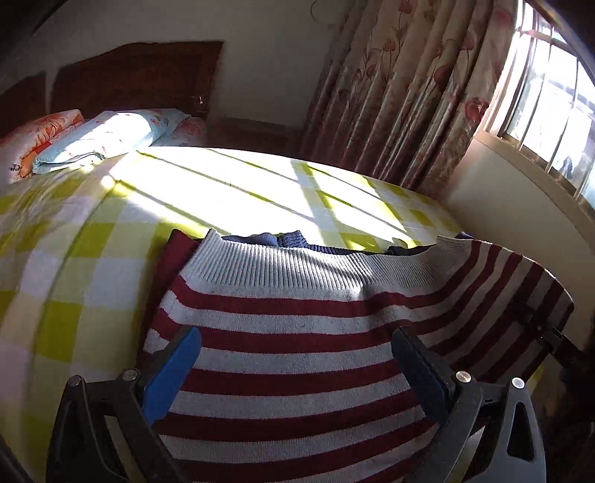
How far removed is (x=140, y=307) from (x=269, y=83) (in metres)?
1.64

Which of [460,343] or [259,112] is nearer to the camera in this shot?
[460,343]

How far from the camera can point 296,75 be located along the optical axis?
119.5 centimetres

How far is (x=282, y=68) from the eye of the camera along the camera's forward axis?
45.12 inches

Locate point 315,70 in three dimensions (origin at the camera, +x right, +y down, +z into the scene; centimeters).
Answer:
(12.9, -129.4, 117.3)

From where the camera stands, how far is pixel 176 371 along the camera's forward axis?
0.08 metres

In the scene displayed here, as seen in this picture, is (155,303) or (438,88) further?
(438,88)

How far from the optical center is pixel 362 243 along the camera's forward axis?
0.28m

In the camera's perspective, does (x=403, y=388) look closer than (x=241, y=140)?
Yes

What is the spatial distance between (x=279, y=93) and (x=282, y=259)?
1585 millimetres

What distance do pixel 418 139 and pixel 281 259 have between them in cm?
60.4

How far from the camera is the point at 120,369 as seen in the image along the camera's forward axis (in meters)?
0.11

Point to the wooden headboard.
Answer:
[138, 78]

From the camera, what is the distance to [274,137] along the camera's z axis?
1.30 m

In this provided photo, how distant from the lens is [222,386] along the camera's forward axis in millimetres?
120

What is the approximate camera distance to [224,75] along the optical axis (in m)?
1.11

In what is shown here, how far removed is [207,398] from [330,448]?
0.08 meters

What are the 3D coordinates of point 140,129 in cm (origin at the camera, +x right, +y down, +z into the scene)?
(-61.9, -51.4, 63.8)

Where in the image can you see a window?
[550,92]

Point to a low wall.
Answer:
[521,207]
